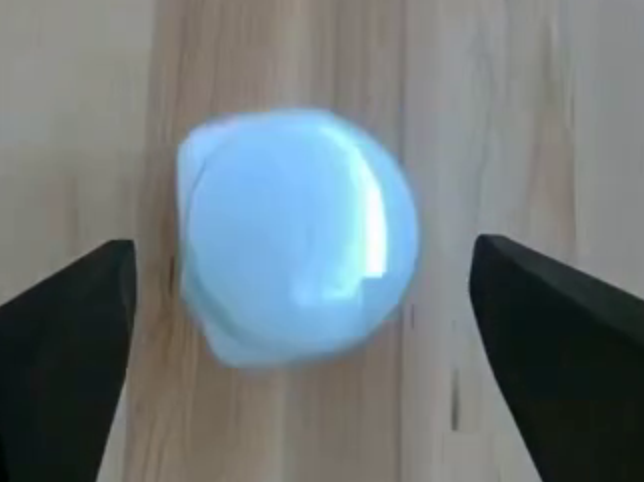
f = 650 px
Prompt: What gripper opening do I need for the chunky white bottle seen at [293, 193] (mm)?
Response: Around 41 mm

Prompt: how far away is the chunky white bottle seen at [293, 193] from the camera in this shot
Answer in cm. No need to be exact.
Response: Around 11 cm

